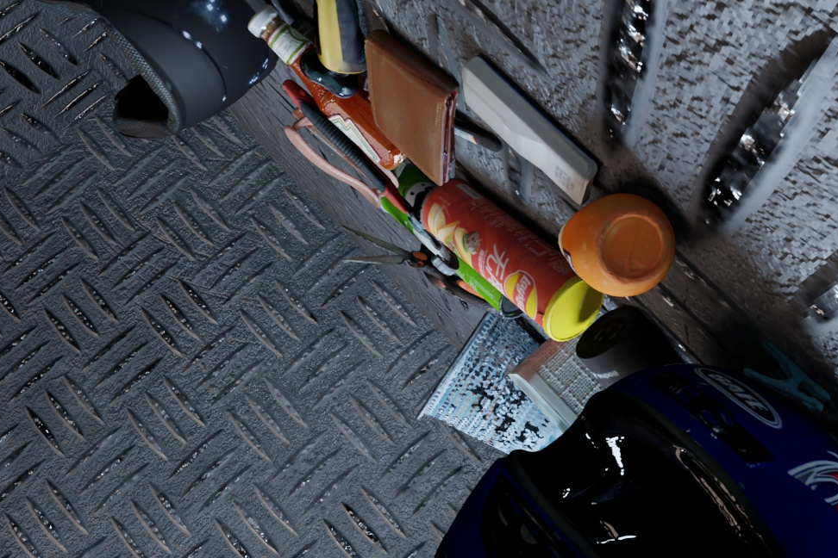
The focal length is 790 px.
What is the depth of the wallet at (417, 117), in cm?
70.5
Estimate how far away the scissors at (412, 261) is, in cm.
96.0
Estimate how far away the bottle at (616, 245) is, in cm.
55.6
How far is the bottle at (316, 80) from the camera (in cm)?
82.7
